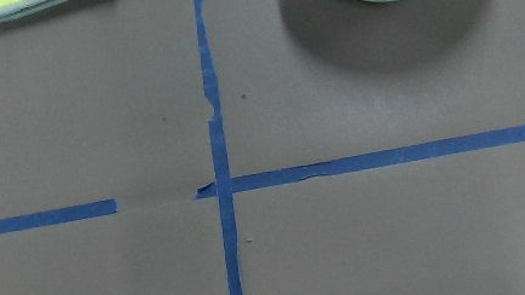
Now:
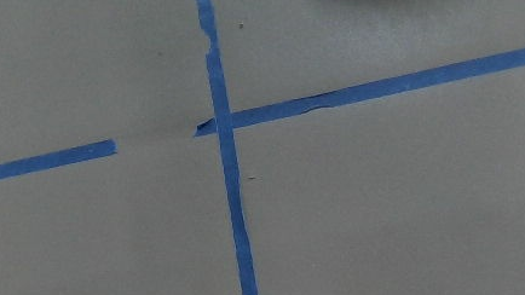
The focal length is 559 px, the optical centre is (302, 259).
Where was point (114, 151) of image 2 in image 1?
[115, 210]
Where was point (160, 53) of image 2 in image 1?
[164, 119]
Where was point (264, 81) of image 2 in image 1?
[264, 149]
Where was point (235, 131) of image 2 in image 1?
[234, 195]
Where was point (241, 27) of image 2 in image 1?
[243, 97]
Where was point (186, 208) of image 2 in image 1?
[184, 268]
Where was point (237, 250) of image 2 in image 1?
out of view
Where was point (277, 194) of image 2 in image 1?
[274, 257]
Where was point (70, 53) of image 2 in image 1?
[77, 115]
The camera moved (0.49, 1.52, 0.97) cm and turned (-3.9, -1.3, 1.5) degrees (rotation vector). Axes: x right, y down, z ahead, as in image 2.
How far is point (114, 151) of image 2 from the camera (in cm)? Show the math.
Match in image 1: (115, 210)
Lens distortion: small
Corrected for the turn = (115, 210) rotated by (3.9, 1.3, -1.5) degrees = (126, 177)
Parallax in y = 177 - 151 = 26 px
Pixels from centre = 177 - 259 = -82 px
Depth = (focal length * move down - pixels from centre * move ahead) / parallax = (559 * 1.52 - (-82) * 0.97) / 26 = (849.68 - (-79.54)) / 26 = 929.22 / 26 = 35.7 cm
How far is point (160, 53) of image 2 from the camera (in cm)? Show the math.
Match in image 1: (164, 119)
Lens distortion: small
Corrected for the turn = (164, 119) rotated by (3.9, 1.3, -1.5) degrees = (171, 82)
Parallax in y = 82 - 53 = 29 px
Pixels from centre = 82 - 259 = -177 px
Depth = (focal length * move down - pixels from centre * move ahead) / parallax = (559 * 1.52 - (-177) * 0.97) / 29 = (849.68 - (-171.69)) / 29 = 1021.37 / 29 = 35.2 cm
